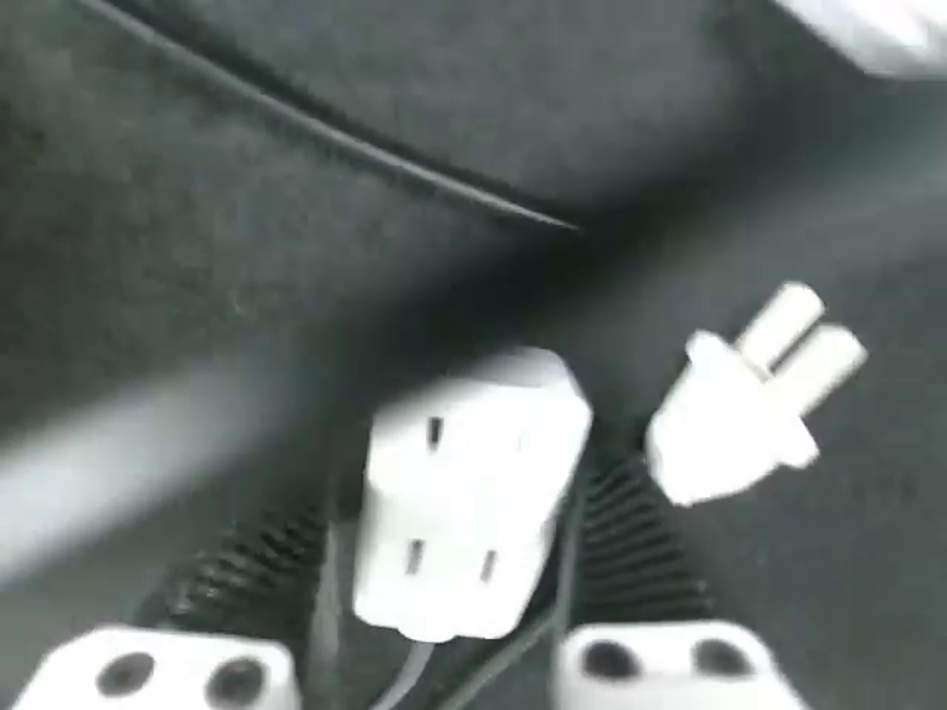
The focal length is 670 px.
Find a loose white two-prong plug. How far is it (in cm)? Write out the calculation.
Pixel: (740, 413)
Opposite edges: (647, 455), (858, 341)
Span in the image = √((858 - 647)² + (455 - 341)²) = 240 px
Physical span ≈ 3.8 cm
Distance from the camera = focal length × physical span / span in the image = 670 × 3.8 / 240 = 10.6 cm
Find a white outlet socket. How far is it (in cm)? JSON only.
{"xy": [471, 474], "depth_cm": 10.9}
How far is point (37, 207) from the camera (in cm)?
10.0
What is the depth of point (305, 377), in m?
0.112
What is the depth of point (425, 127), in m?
0.093
